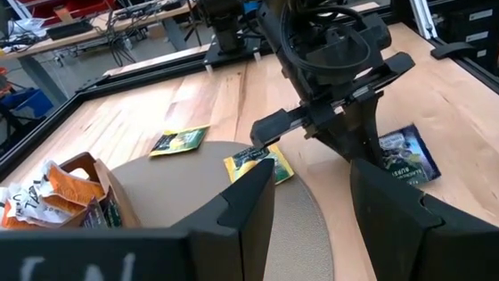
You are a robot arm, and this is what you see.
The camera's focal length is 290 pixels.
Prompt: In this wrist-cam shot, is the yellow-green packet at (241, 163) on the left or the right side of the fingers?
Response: left

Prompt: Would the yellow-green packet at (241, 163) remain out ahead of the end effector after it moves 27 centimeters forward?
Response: nope

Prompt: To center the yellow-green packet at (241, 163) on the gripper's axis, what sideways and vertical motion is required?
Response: left by 6.6 centimeters and down by 10.6 centimeters

